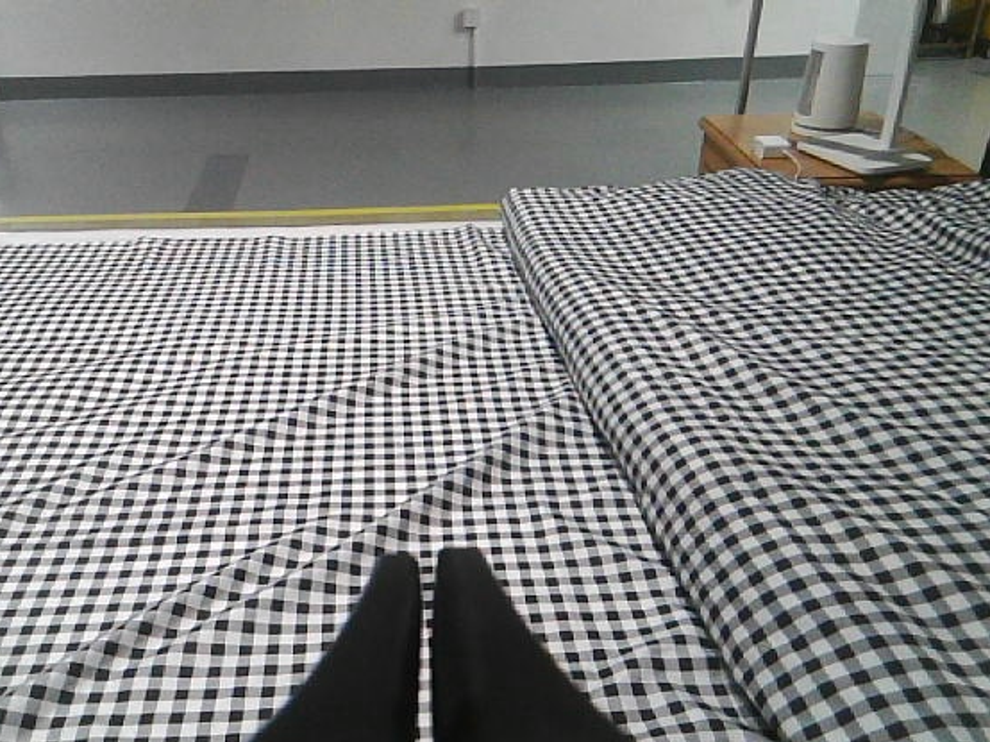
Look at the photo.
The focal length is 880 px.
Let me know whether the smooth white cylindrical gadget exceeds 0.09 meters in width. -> Yes
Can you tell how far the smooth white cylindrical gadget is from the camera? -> 1.80 meters
